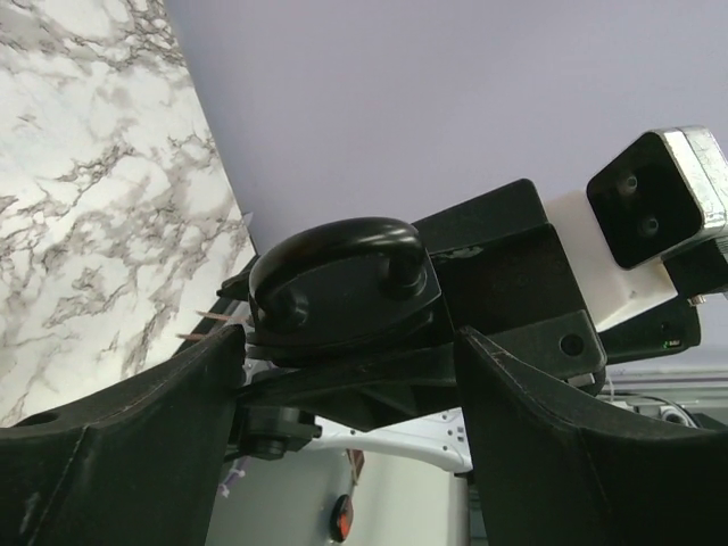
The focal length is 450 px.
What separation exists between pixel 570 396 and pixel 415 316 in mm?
50

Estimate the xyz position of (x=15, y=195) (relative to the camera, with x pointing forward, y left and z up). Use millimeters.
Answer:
(334, 267, 63)

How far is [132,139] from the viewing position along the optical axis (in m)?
0.454

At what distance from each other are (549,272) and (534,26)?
44.8 cm

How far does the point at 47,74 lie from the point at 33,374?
24.6 centimetres

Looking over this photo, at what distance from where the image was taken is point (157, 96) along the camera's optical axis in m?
0.496

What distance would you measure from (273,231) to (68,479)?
666 mm

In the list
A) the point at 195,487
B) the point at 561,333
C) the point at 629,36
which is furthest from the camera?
the point at 629,36

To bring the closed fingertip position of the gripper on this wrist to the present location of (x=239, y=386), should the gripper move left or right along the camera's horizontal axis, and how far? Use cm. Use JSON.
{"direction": "left", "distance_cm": 3.4}

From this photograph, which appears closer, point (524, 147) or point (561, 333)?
point (561, 333)

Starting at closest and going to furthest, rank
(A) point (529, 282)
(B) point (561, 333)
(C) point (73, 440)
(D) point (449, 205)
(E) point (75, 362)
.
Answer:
(C) point (73, 440), (B) point (561, 333), (A) point (529, 282), (E) point (75, 362), (D) point (449, 205)

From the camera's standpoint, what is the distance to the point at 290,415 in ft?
1.461

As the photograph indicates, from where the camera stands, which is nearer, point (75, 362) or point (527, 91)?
point (75, 362)

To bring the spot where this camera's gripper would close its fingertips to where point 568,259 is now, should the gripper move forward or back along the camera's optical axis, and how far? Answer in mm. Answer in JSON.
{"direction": "forward", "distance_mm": 32}

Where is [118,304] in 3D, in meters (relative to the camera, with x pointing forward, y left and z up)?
(0.420, 0.236, -0.025)

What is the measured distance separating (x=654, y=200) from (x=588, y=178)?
46.5cm

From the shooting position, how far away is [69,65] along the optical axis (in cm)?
38.9

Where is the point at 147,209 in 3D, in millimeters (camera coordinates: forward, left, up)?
(465, 231, 72)

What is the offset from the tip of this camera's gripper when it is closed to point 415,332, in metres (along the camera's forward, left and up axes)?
(0.006, -0.023, 0.000)

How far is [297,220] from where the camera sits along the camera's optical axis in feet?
2.274

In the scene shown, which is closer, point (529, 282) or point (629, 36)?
point (529, 282)

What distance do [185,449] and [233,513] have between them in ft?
1.779

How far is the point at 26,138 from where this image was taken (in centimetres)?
34.6

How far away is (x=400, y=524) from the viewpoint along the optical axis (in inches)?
64.83

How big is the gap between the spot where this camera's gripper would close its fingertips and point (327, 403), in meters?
0.030

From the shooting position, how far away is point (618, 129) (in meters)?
0.538

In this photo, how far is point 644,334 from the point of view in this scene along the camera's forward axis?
221 millimetres
